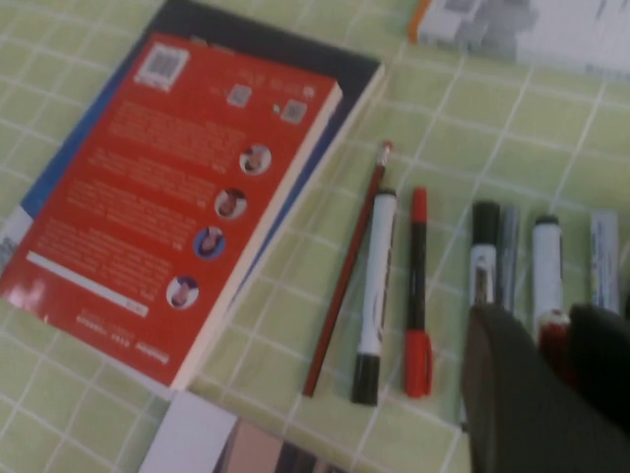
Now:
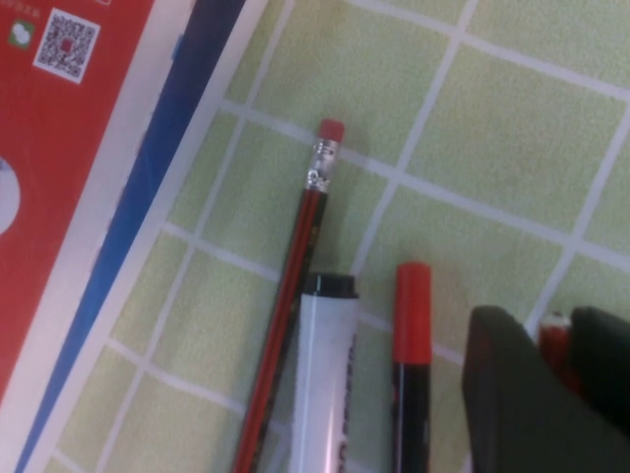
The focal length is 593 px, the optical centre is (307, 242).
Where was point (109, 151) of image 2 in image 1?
[304, 145]
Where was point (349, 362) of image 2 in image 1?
[393, 221]
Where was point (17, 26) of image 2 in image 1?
[274, 105]
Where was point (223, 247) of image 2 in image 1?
[341, 190]
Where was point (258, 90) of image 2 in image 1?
[359, 134]
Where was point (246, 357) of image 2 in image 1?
[349, 230]
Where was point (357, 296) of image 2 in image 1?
[397, 198]
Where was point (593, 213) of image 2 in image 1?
[487, 169]
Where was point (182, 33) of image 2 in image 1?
[333, 110]
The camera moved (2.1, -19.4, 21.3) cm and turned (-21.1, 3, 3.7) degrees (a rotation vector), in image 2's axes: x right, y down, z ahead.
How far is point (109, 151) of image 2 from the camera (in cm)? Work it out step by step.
In image 1: (304, 145)
Lens distortion: small
Without the rotation = (304, 145) rotated by (21.1, -3, -3.7) degrees = (255, -105)
Parallax in y = -105 − 151 = -256 px
Pixels from centre = -105 − 242 = -347 px
Depth = (focal length × move down − pixels from centre × move ahead) / parallax = (593 × (-19.4) − (-347) × 21.3) / (-256) = (-11504.2 − (-7391.1)) / (-256) = -4113.1 / (-256) = 16.1 cm
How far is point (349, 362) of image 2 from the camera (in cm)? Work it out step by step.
In image 1: (393, 221)
Lens distortion: small
Without the rotation = (393, 221) rotated by (21.1, -3, -3.7) degrees = (358, -15)
Parallax in y = -15 − 362 = -377 px
Pixels from centre = -15 − 242 = -257 px
Depth = (focal length × move down − pixels from centre × move ahead) / parallax = (593 × (-19.4) − (-257) × 21.3) / (-377) = (-11504.2 − (-5474.1)) / (-377) = -6030.1 / (-377) = 16.0 cm
